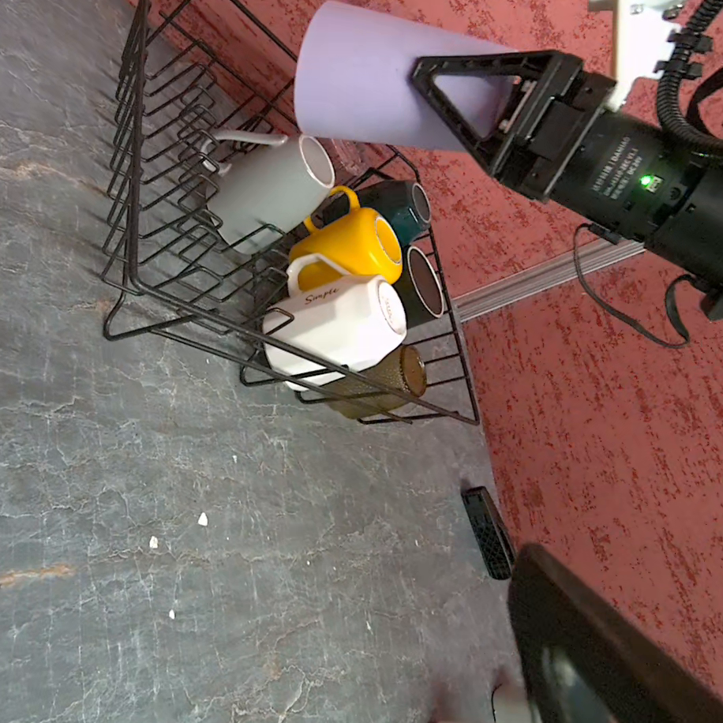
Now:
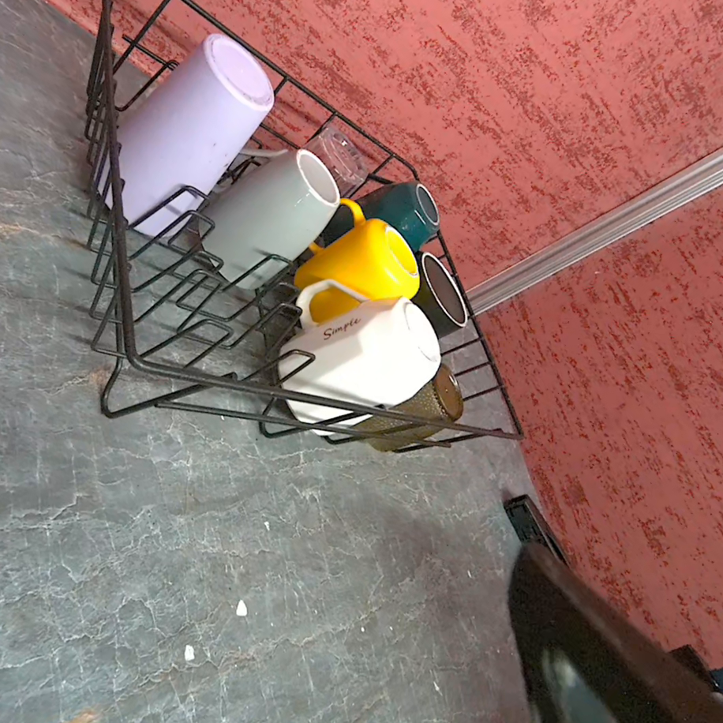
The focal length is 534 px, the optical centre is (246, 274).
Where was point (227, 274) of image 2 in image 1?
[226, 236]
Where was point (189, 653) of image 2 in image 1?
[154, 542]
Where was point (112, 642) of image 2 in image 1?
[91, 518]
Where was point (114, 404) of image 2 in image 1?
[114, 330]
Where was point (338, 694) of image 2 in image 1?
[277, 608]
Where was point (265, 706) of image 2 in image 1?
[212, 600]
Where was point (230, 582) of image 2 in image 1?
[196, 496]
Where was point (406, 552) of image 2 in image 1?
[359, 510]
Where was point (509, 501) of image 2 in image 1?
[467, 490]
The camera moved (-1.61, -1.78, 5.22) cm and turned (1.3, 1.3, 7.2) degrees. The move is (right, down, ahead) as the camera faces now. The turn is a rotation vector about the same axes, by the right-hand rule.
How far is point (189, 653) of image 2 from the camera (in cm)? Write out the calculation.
Match in image 1: (154, 542)
Lens distortion: small, but non-square pixels can throw off triangulation
Depth ≈ 30.9 cm
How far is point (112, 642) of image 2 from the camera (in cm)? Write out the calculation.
Match in image 1: (91, 518)
Lens distortion: small, but non-square pixels can throw off triangulation
Depth ≈ 28.3 cm
